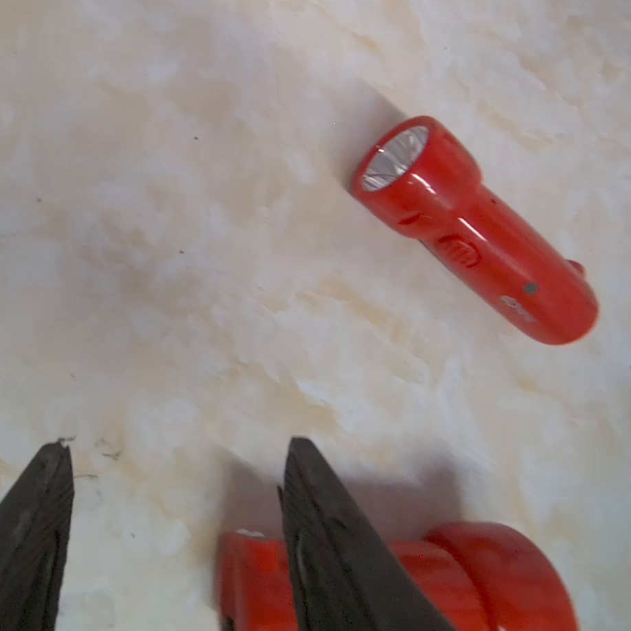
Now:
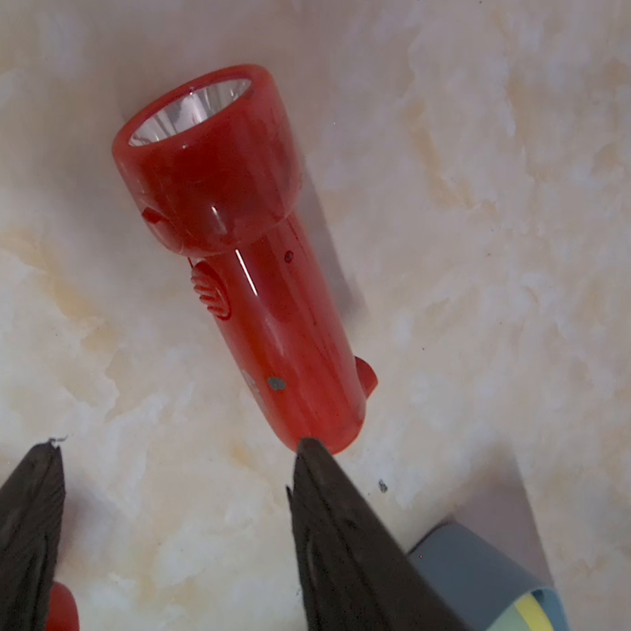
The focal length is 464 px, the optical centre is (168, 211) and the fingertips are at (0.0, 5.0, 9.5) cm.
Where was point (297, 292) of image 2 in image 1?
[506, 225]
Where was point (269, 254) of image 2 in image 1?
[479, 210]
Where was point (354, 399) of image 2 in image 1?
[581, 287]
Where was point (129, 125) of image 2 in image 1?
[355, 187]
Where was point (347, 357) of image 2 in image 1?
[559, 258]
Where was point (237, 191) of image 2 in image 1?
[448, 180]
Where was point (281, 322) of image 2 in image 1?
[506, 251]
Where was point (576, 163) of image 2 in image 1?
[594, 83]
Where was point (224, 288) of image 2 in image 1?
[467, 241]
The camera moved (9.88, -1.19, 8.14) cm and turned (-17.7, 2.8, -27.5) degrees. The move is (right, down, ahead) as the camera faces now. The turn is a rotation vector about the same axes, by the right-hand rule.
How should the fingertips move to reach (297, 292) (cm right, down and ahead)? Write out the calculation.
Match in image 1: (506, 225)
Lens distortion: small
With the camera's turn undone = (506, 225) rotated by (17.7, -2.8, 27.5) degrees = (460, 232)
Shift in x = 460 - 297 = 163 px
Pixels from centre = 460 - 168 = 292 px
Depth = (focal length * move right - pixels from centre * move ahead) / shift = (464 * 9.88 - 292 * 8.14) / 163 = (4584.32 - 2376.88) / 163 = 2207.44 / 163 = 13.5 cm
Right of the camera: about 3.8 cm
Down from the camera: about 2.2 cm
Offset = (right, down, depth) - fingertips = (3.8, 2.2, 13.5) - (0.0, 5.0, 9.5) = (3.8, -2.8, 4.0) cm
Is that point where the fingertips would close? no
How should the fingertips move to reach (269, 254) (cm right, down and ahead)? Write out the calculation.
Match in image 1: (479, 210)
Lens distortion: small
With the camera's turn undone = (479, 210) rotated by (17.7, -2.8, 27.5) degrees = (448, 208)
Shift in x = 448 - 269 = 179 px
Pixels from centre = 448 - 168 = 280 px
Depth = (focal length * move right - pixels from centre * move ahead) / shift = (464 * 9.88 - 280 * 8.14) / 179 = (4584.32 - 2279.2) / 179 = 2305.12 / 179 = 12.9 cm
Right of the camera = (x - centre x) * depth / focal length = (269 - 168) * 12.9 / 464 = 2.8 cm
Down from the camera = (y - centre y) * depth / focal length = (254 - 211) * 12.9 / 464 = 1.2 cm
Offset = (right, down, depth) - fingertips = (2.8, 1.2, 12.9) - (0.0, 5.0, 9.5) = (2.8, -3.8, 3.4) cm
Is that point where the fingertips would close? no
